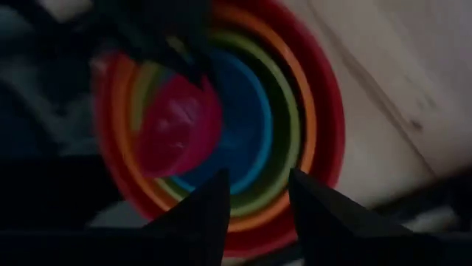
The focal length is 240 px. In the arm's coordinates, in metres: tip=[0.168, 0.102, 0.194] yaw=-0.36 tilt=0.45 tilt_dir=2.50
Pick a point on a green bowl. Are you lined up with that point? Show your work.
Green bowl: pixel (256, 196)
Going straight down, the gripper lands at: (315, 114)
Error right in the image ≈ -0.040 m
Error up in the image ≈ -0.073 m
Image right, in the arm's axes = (cos(yaw), sin(yaw)) = (cos(-0.36), sin(-0.36)) = (0.936, -0.352)
Image up, in the arm's axes = (-sin(yaw), cos(yaw)) = (0.352, 0.936)
Move = error right × image right + error up × image up = -0.040 × (0.936, -0.352) + (-0.073) × (0.352, 0.936) = (-0.063, -0.054) m
Target = tip + move = (0.168, 0.102) + (-0.063, -0.054) = (0.105, 0.048) m
Length of the move = √((-0.063)² + (-0.054)²) = 0.083 m
Lined up (within 0.02 m)? 0.083 ≥ 0.02, so no
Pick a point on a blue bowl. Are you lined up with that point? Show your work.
Blue bowl: pixel (241, 152)
Going straight down, the gripper lands at: (315, 114)
Error right in the image ≈ -0.064 m
Error up in the image ≈ -0.035 m
Image right, in the arm's axes = (cos(yaw), sin(yaw)) = (cos(-0.36), sin(-0.36)) = (0.936, -0.352)
Image up, in the arm's axes = (-sin(yaw), cos(yaw)) = (0.352, 0.936)
Move = error right × image right + error up × image up = -0.064 × (0.936, -0.352) + (-0.035) × (0.352, 0.936) = (-0.072, -0.010) m
Target = tip + move = (0.168, 0.102) + (-0.072, -0.010) = (0.096, 0.092) m
Length of the move = √((-0.072)² + (-0.010)²) = 0.073 m
Lined up (within 0.02 m)? 0.073 ≥ 0.02, so no
